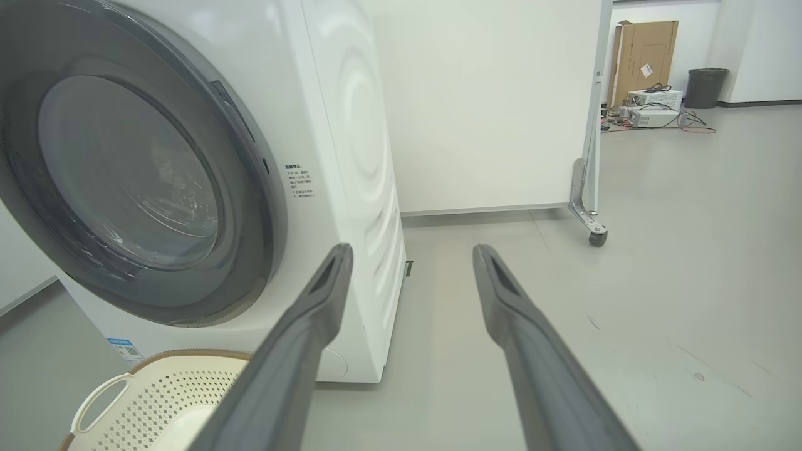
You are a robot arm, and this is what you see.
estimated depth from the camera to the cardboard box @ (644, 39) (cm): 212.4
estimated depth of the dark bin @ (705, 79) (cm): 206.4
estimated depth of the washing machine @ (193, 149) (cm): 37.6
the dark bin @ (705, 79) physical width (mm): 241
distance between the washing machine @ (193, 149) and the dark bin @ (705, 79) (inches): 124.7
